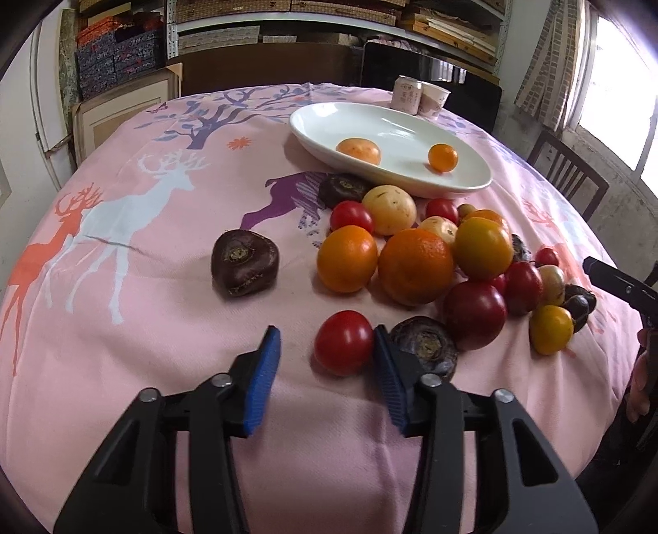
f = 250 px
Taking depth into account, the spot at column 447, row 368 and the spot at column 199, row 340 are 13cm apart.
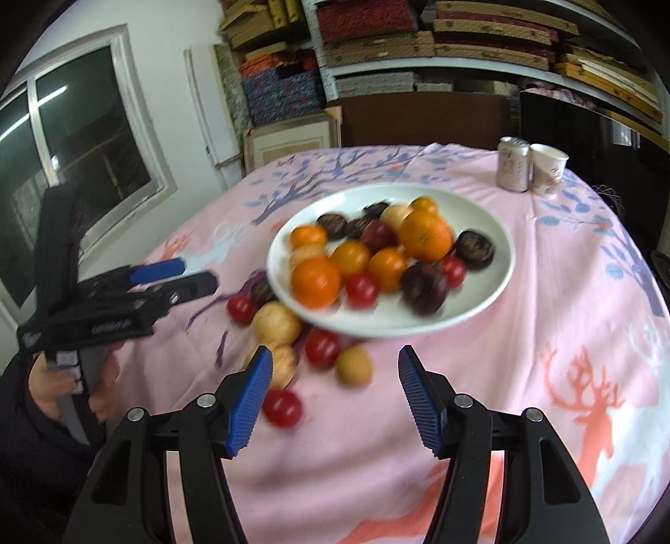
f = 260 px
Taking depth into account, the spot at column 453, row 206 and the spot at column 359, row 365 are 24cm apart.
